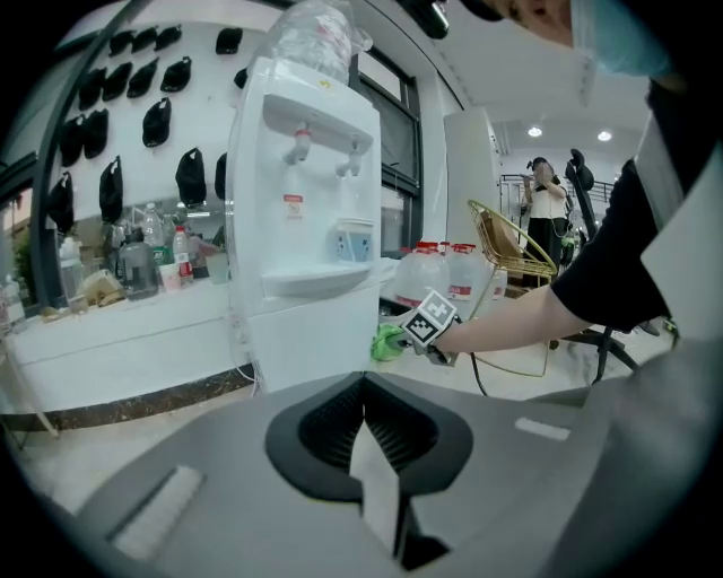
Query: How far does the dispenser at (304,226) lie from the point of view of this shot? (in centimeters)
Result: 28.6
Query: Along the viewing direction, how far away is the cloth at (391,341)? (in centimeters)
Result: 43.7
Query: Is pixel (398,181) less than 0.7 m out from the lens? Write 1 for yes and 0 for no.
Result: 0
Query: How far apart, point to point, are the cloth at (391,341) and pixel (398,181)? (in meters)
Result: 1.390
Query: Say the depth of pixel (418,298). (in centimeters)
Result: 76.7
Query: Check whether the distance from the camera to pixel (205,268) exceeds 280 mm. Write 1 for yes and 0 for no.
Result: 1
